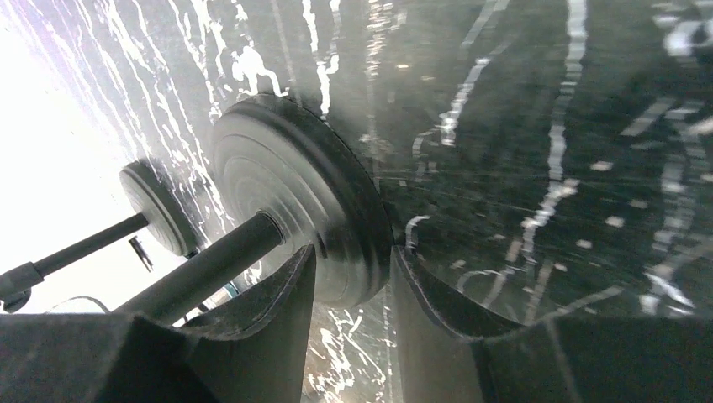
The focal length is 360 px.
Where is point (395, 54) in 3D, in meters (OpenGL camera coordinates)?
(0.011, 0.042, -0.102)

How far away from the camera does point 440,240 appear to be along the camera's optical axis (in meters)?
0.130

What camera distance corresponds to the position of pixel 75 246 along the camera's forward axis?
34.1cm

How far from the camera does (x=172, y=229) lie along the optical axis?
35.5 centimetres

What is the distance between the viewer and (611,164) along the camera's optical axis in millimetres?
80

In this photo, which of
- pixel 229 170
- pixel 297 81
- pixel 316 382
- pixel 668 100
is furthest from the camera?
pixel 316 382

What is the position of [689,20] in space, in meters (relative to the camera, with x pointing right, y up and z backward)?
(0.056, 0.031, -0.060)

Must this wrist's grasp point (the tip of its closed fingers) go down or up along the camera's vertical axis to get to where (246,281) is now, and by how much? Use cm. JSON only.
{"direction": "down", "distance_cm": 5.0}

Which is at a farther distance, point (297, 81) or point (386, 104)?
point (297, 81)

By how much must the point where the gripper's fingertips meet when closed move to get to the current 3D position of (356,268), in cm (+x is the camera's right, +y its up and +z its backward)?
(0.2, -0.6, -0.3)

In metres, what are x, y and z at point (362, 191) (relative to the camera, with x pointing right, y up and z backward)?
(0.002, 0.005, -0.135)

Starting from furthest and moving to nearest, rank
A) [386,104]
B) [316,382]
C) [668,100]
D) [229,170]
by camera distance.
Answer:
[316,382], [229,170], [386,104], [668,100]

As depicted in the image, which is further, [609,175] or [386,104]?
[386,104]

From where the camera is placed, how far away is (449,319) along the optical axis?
7.5 cm

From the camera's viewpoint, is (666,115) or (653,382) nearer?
(653,382)

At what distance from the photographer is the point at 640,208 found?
0.080 m

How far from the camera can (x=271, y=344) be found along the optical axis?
6.9cm

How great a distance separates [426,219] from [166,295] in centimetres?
10.7

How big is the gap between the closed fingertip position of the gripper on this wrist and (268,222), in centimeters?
5.4

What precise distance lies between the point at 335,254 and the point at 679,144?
11.8 cm

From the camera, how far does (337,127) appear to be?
13.4 centimetres

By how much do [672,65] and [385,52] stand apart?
0.212 feet

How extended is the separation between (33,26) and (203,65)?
32.3cm

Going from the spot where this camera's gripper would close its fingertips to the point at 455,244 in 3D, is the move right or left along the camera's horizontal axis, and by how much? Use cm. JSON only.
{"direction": "right", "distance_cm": 3.6}

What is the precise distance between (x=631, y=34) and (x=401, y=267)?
0.080 metres

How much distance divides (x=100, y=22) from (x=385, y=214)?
0.235m

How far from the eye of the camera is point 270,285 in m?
0.100
